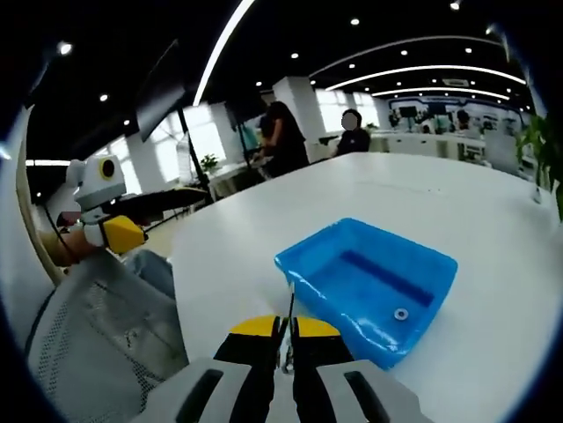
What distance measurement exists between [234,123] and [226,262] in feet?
6.191

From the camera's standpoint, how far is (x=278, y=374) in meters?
0.131

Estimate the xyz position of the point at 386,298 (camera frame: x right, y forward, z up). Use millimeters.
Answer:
(113, 172, -80)

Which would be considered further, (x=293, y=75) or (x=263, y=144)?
(x=293, y=75)

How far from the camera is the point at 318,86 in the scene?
13.706 feet

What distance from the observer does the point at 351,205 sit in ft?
1.339

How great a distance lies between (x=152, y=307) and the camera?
0.199 metres

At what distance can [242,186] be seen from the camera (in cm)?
278.5

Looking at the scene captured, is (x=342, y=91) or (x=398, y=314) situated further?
(x=342, y=91)

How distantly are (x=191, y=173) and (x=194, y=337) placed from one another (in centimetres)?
73.8

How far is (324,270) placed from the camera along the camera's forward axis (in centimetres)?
24.2

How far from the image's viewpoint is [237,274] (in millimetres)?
284

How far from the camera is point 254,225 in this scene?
441 mm

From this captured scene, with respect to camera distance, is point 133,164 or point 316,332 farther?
point 133,164

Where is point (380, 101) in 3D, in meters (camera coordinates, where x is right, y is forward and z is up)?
(3.644, 5.154, 4.677)

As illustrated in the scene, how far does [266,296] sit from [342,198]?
329 mm

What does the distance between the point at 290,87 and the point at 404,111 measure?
3043mm
